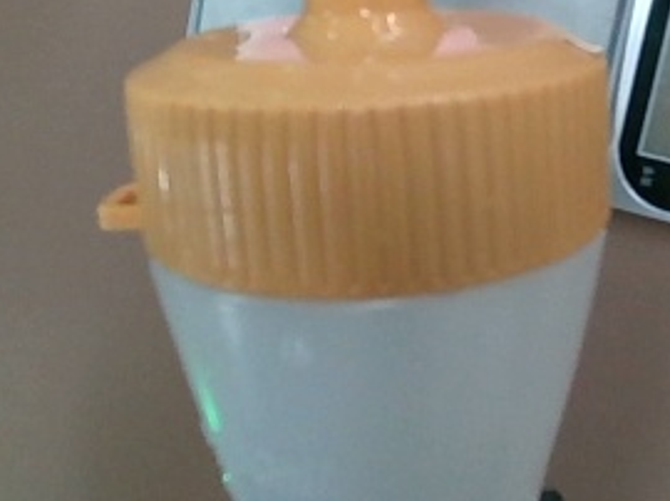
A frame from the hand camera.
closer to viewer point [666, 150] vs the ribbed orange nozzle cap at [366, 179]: ribbed orange nozzle cap at [366, 179]
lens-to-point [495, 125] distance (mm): 83
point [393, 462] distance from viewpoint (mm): 97
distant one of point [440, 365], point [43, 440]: point [43, 440]
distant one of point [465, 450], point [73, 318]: point [73, 318]
